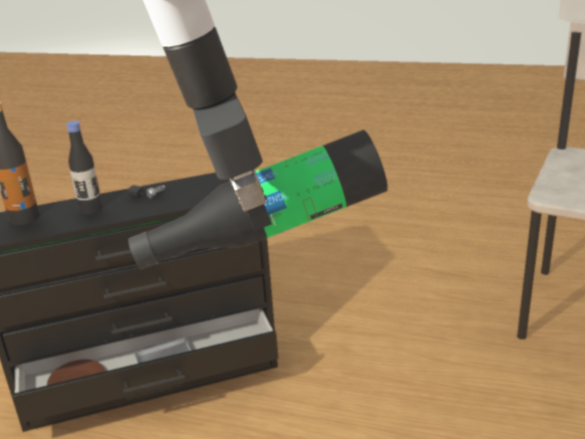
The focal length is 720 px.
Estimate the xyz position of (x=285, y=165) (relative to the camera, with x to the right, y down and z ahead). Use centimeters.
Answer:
(-0.6, -4.8, 63.4)

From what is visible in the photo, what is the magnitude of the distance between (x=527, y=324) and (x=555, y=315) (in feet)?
0.559

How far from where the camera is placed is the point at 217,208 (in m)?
0.624

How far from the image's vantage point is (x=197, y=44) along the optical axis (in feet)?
1.806

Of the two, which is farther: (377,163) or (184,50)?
(377,163)

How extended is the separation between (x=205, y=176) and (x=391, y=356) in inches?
30.04

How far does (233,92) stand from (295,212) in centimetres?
11.7

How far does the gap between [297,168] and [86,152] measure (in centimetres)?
123.6

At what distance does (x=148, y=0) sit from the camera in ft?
1.765

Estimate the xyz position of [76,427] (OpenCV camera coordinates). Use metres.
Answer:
(-0.584, 0.562, 1.947)

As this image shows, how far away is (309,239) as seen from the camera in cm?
276.4

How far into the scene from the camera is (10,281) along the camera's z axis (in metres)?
1.724

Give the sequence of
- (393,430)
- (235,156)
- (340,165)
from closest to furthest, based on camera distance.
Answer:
(235,156) < (340,165) < (393,430)

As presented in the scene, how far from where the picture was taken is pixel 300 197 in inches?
24.51

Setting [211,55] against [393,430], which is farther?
[393,430]

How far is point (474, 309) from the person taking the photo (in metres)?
2.317

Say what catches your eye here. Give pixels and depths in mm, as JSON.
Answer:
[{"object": "bottle", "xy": [286, 207], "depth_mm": 623}]

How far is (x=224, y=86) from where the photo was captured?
1.881 feet
